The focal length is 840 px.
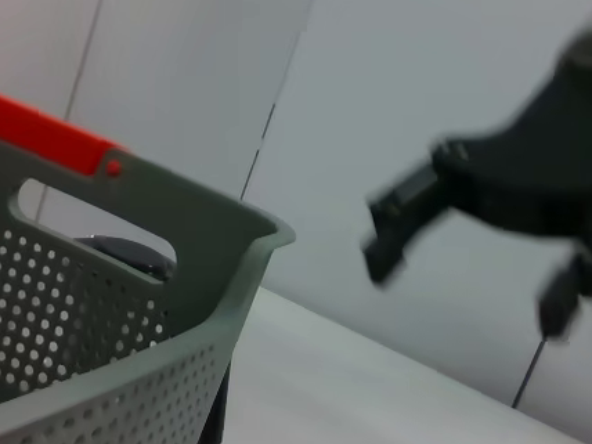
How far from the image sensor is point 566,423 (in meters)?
0.920

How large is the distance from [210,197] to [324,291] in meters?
0.556

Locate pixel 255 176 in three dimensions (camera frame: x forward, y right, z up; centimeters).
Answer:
(102.0, -5.0, 5.5)

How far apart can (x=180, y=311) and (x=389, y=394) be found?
1.304 ft

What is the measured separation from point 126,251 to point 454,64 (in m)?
0.518

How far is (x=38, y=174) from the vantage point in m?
0.494

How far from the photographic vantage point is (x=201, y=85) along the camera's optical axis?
82.9 centimetres

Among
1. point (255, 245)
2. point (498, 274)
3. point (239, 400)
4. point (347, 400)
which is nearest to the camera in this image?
point (255, 245)

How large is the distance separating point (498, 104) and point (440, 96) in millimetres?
64

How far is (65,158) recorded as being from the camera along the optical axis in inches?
19.28

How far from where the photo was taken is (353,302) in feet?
3.246

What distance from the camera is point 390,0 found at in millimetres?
951

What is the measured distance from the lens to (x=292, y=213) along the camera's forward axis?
1.008 metres

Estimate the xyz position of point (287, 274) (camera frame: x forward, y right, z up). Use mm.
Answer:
(1015, -11, -64)

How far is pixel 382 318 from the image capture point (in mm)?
978

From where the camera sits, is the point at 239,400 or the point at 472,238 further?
the point at 472,238

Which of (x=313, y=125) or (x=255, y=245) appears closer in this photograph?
(x=255, y=245)

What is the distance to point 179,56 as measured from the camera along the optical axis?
770mm

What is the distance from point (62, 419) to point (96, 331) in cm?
22.4

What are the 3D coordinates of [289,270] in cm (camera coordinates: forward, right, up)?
(101.4, -0.8, -5.9)

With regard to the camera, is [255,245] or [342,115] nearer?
[255,245]

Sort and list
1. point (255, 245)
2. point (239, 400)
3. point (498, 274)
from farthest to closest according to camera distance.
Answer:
point (498, 274), point (239, 400), point (255, 245)

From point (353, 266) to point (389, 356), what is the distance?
11.9 cm
